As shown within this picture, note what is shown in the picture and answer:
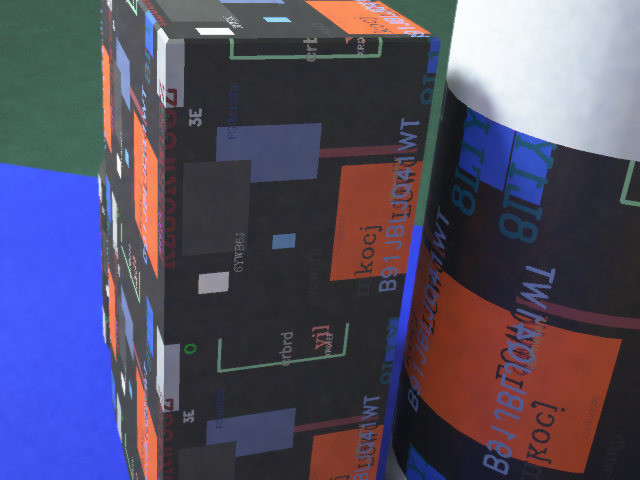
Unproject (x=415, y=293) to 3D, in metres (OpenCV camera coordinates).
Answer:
(0.027, 0.015, 0.252)

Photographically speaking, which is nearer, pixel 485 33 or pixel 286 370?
pixel 485 33

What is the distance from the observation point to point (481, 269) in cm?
21.7

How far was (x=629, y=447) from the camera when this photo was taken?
223 millimetres

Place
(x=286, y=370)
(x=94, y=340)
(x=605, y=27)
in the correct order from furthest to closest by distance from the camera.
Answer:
(x=94, y=340)
(x=286, y=370)
(x=605, y=27)

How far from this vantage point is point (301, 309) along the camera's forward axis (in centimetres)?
22.2

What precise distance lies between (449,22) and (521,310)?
351.4cm

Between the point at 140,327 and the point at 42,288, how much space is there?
183 mm

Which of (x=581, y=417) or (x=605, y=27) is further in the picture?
(x=581, y=417)

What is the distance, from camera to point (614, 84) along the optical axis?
183mm

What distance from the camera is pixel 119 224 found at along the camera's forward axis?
27.6 centimetres

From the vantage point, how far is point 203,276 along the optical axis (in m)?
0.208

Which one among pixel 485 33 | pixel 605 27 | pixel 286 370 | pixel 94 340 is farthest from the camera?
pixel 94 340

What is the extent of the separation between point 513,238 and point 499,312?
0.066 feet

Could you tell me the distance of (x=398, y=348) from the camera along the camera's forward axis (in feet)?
1.298

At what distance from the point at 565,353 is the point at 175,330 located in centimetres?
9.3

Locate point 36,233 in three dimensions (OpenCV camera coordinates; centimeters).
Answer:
(-14.7, -0.3, 46.1)

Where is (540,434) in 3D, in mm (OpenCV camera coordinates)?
(55, 49, 224)

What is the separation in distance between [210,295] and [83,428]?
14.6 centimetres

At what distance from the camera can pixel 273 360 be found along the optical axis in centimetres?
22.7

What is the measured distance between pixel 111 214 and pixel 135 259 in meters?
0.051

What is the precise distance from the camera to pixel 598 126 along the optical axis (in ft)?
0.616
